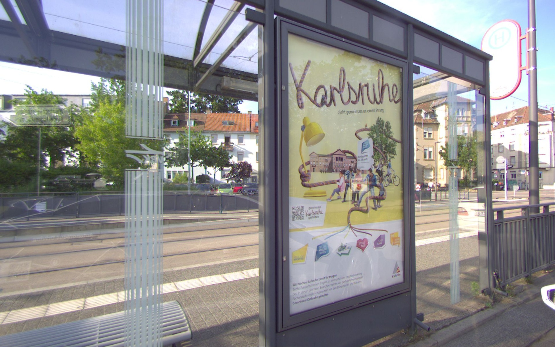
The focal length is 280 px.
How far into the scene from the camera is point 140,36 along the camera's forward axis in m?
1.25

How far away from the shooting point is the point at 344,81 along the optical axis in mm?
2102

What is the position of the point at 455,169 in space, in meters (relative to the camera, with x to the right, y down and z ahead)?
(1.79, -0.06, 2.91)

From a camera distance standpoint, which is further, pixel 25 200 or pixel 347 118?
pixel 25 200

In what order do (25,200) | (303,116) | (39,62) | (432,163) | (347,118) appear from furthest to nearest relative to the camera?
(432,163) > (25,200) > (39,62) > (347,118) > (303,116)

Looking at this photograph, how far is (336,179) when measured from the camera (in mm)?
2025

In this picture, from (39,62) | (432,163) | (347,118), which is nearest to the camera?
(347,118)

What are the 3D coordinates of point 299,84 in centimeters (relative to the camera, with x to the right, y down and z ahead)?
(12, -55, 180)

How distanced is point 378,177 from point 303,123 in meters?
0.79

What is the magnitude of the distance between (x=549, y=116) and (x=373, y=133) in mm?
88374

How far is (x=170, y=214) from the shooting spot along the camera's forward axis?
1021 centimetres

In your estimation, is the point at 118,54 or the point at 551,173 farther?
the point at 551,173

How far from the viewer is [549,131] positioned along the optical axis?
62884 millimetres

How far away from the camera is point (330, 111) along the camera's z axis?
79.0 inches

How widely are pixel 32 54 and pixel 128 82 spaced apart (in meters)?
2.05

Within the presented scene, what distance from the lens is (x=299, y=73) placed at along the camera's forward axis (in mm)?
1780

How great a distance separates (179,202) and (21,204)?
5395mm

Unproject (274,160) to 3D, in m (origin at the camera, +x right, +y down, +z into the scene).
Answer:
(-0.03, -0.08, 1.59)

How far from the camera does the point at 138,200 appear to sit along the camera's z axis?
1198 cm

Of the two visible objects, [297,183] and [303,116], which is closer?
[297,183]

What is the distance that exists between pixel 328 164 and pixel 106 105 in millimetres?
1363

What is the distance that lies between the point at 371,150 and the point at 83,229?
9.34m

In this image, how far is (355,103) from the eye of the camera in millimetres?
2154
